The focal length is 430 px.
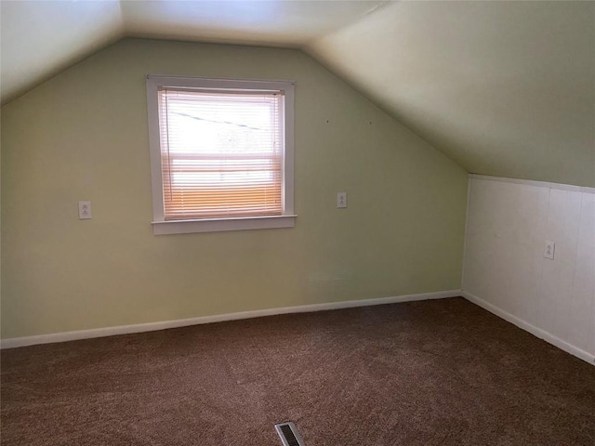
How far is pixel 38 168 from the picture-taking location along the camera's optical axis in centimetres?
276

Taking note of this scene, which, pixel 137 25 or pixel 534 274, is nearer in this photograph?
pixel 137 25

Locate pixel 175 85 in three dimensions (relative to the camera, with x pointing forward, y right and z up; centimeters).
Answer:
(289, -82, 93)

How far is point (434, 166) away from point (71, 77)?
9.07 feet

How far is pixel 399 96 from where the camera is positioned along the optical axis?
9.68 ft

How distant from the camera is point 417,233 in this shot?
368 cm

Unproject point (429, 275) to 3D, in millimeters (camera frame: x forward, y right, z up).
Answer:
(3783, 1158, -462)

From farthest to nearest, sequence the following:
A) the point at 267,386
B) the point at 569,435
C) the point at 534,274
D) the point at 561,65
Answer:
1. the point at 534,274
2. the point at 267,386
3. the point at 569,435
4. the point at 561,65

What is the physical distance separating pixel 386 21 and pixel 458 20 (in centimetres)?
41

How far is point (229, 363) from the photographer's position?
269cm

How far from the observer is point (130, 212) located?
2982mm

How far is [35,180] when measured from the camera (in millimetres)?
2762

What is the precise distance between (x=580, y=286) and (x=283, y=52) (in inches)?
99.6

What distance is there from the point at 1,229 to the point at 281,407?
82.3 inches

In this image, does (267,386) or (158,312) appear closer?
(267,386)

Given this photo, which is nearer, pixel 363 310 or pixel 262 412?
pixel 262 412

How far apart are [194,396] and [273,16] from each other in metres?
2.08

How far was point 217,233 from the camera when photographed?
125 inches

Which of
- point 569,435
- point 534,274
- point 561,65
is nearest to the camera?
point 561,65

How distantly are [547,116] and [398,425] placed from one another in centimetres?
171

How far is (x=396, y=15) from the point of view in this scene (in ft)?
6.56

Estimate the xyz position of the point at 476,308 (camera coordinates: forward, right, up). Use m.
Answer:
(3.59, 1.49, -0.71)

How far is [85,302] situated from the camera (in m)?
2.99
